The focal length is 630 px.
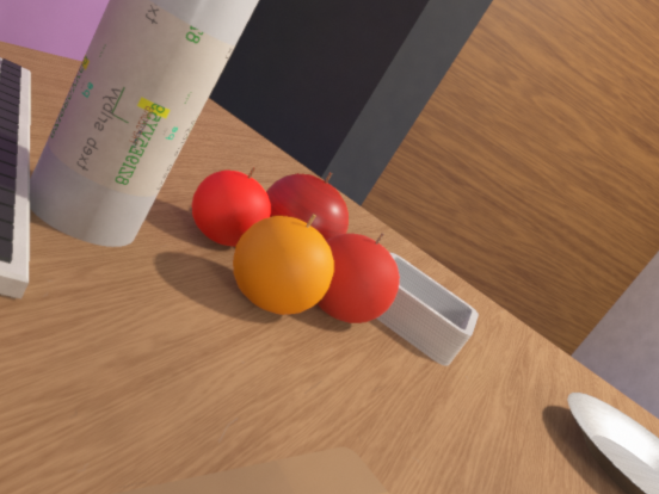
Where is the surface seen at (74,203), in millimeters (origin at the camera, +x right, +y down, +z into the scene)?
(-157, -27, 386)

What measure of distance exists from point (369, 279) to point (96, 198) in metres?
0.204

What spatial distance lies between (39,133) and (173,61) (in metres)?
0.207

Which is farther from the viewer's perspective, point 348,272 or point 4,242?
point 348,272

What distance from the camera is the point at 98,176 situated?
0.381 metres

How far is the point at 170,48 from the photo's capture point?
0.358 meters

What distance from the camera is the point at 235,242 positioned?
0.501 metres

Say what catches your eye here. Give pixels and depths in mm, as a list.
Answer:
- tray [425, 320]: 554 mm
- plate [656, 474]: 609 mm

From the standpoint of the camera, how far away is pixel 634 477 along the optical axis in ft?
1.860

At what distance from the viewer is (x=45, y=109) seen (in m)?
0.563

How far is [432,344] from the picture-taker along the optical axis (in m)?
0.554

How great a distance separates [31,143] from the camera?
482 mm

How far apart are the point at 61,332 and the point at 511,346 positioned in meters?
0.553

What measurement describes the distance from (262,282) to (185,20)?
169 millimetres

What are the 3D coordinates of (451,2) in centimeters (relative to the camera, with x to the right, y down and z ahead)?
(22.4, -44.6, 116.0)

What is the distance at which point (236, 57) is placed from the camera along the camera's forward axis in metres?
1.191
